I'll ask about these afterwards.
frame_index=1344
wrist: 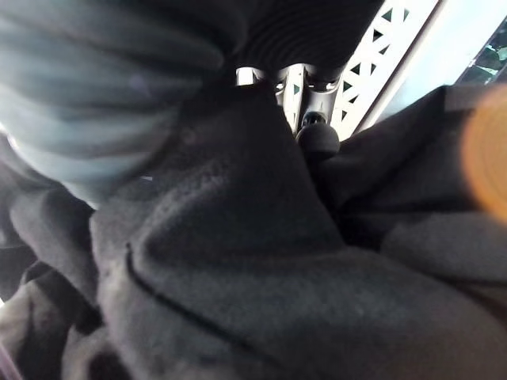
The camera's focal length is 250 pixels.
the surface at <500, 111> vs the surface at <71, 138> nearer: surface at <71, 138>
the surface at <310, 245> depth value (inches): 3.0
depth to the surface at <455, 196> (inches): 3.2
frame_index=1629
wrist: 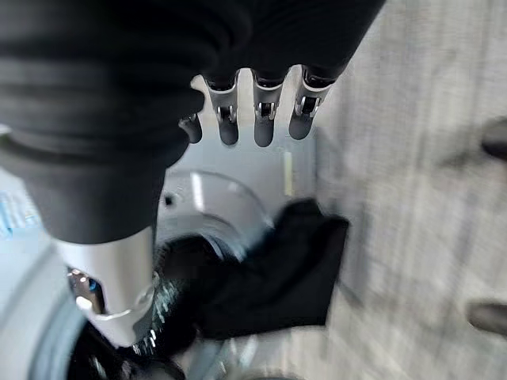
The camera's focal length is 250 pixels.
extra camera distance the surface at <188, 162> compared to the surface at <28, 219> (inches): 4.1
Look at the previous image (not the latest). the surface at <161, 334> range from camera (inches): 2.7
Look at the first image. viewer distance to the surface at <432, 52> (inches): 5.9
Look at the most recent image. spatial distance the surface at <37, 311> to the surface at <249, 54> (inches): 11.8
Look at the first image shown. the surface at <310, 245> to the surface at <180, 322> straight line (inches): 1.7
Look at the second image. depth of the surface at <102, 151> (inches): 1.9
